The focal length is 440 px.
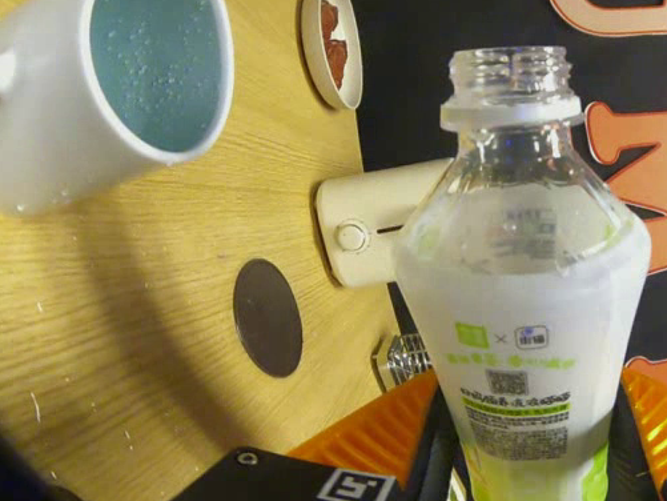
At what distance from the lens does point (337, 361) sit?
17.06 inches

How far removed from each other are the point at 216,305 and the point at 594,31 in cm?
74.7

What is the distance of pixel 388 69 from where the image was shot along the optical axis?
673 millimetres

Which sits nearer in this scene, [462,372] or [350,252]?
[462,372]

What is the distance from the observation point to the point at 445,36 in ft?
2.095

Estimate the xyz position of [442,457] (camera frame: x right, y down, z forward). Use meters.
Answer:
(0.022, 0.065, 0.106)

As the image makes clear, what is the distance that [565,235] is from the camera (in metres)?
0.073

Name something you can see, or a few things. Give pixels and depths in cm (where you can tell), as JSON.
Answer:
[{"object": "white cup", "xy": [87, 73]}, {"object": "dark coaster", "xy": [266, 317], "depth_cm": 33.0}, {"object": "table", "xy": [112, 317]}, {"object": "open bottle", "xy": [522, 292], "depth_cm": 7.2}]

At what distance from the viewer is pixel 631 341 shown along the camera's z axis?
1.987 ft

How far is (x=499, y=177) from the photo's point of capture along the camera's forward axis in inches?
3.21

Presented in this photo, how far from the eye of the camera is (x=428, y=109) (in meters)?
0.657

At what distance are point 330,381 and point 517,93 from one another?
377 mm

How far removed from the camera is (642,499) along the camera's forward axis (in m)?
0.060

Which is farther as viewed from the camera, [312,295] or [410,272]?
[312,295]

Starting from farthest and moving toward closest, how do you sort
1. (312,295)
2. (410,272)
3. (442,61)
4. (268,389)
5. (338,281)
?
(442,61)
(338,281)
(312,295)
(268,389)
(410,272)

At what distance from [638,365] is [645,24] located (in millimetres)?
735

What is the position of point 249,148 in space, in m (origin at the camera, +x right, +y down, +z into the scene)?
(-0.076, -0.091, 0.358)

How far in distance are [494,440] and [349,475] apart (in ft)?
0.147
